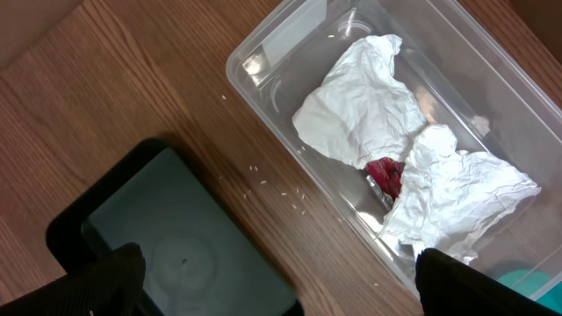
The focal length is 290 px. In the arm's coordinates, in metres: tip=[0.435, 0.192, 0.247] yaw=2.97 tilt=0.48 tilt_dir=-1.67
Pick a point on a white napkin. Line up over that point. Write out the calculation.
White napkin: pixel (360, 121)
Spot straight below the gripper: (289, 192)
Gap right in the image ≈ 0.076 m
Gap up in the image ≈ 0.081 m
Image right, in the arm's axes = (cos(yaw), sin(yaw)) = (cos(2.97), sin(2.97)) = (-0.985, 0.171)
Image up, in the arm's axes = (-sin(yaw), cos(yaw)) = (-0.171, -0.985)
Move = gap right * image right + gap up * image up = 0.076 * (-0.985, 0.171) + 0.081 * (-0.171, -0.985) = (-0.089, -0.067) m
Goal = tip + move = (0.435, 0.192) + (-0.089, -0.067) = (0.346, 0.125) m
Distance to move = sqrt((-0.089)^2 + (-0.067)^2) = 0.111 m
Already lined up (within 0.02 m)? 0.111 >= 0.02, so no
